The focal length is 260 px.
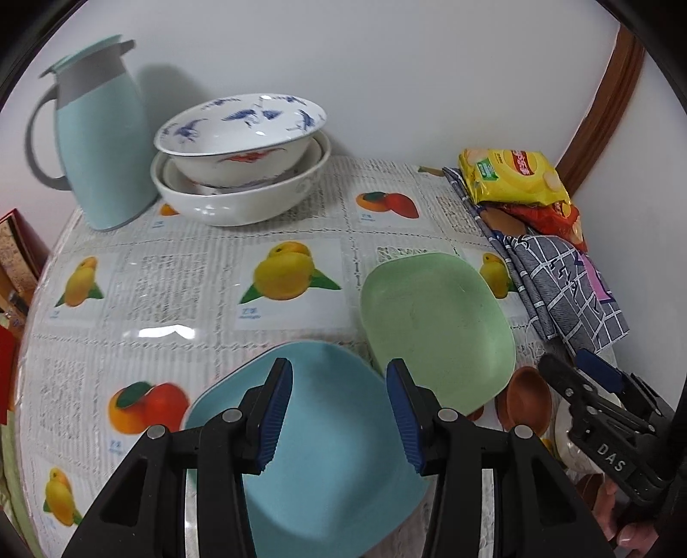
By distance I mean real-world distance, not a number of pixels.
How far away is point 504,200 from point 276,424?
41.2cm

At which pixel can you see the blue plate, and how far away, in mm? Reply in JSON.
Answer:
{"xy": [326, 464], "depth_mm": 156}

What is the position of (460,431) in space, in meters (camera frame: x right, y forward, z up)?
(0.037, 0.067, -0.041)

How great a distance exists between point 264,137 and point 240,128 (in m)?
0.036

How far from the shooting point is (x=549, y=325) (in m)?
0.238

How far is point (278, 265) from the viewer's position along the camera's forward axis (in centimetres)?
23.7

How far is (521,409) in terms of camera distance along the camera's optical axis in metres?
0.197

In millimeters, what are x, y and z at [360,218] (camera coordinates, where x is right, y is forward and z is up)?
(24, 293, 92)

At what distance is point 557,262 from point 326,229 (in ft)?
1.053

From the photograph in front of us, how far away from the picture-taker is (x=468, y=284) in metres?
0.245

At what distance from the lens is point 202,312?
206 mm

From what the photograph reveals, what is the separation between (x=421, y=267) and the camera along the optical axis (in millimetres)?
243

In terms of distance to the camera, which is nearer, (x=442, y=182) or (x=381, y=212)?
(x=381, y=212)

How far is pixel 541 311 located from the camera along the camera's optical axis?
0.247 m

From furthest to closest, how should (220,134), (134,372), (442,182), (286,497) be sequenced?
(442,182), (220,134), (134,372), (286,497)

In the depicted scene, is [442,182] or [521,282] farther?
[442,182]

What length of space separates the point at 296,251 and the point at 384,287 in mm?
90

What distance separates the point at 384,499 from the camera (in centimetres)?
13.6
